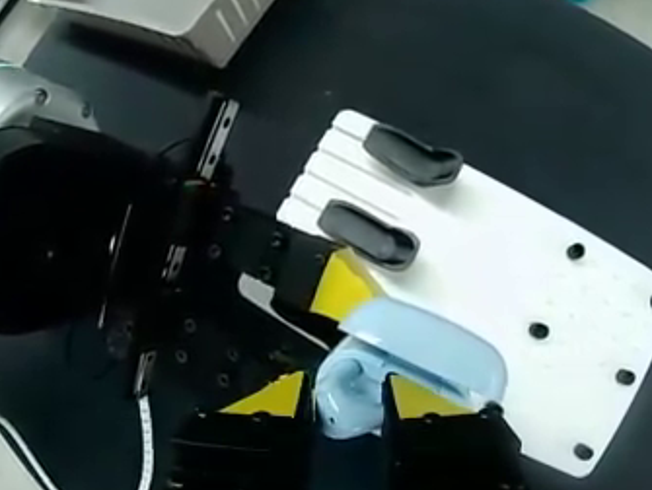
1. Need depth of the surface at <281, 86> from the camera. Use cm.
32.7 cm.
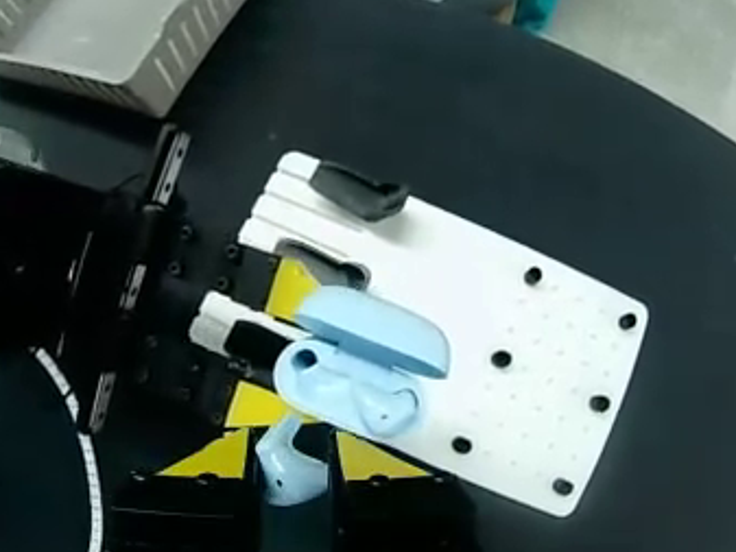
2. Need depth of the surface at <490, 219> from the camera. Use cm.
32.6 cm.
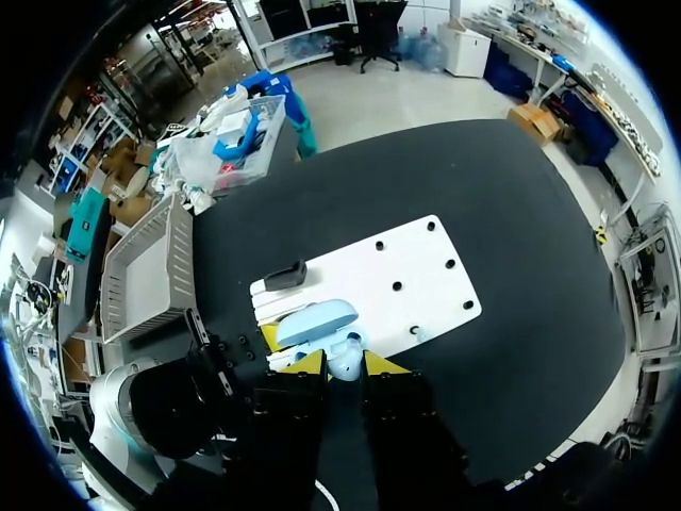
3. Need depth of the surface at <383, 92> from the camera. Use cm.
157.6 cm.
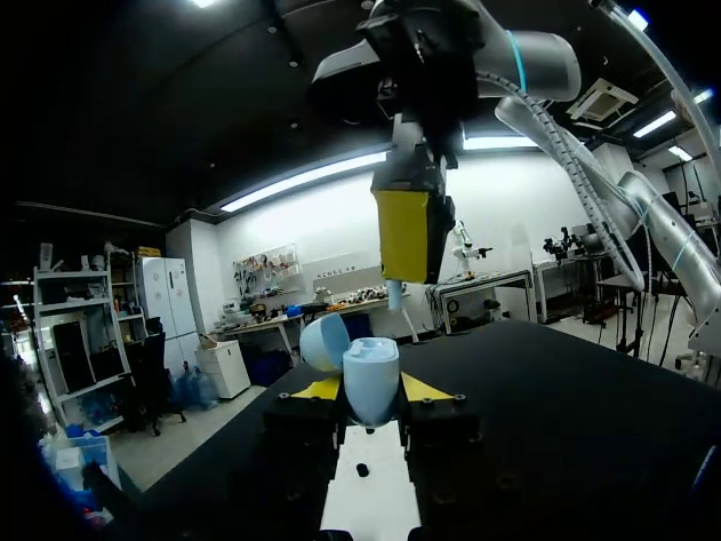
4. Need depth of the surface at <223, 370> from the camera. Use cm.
215.9 cm.
